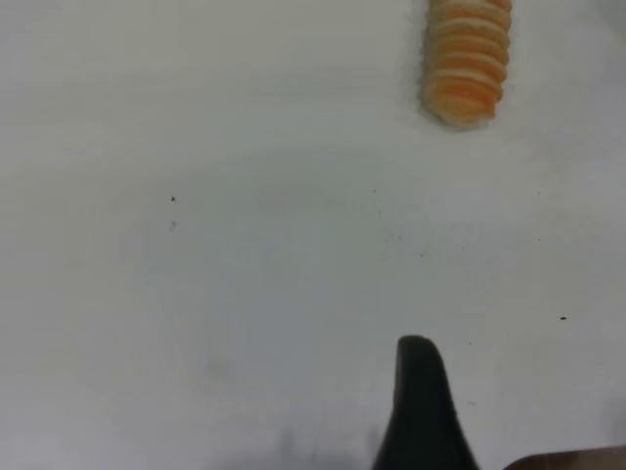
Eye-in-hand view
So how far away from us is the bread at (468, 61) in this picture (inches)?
17.6
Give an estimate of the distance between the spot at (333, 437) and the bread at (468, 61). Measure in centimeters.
28.6
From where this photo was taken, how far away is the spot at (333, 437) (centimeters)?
40.1
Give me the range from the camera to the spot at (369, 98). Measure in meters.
0.486
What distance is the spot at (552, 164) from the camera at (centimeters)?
46.4
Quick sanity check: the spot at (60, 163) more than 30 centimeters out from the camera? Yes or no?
yes
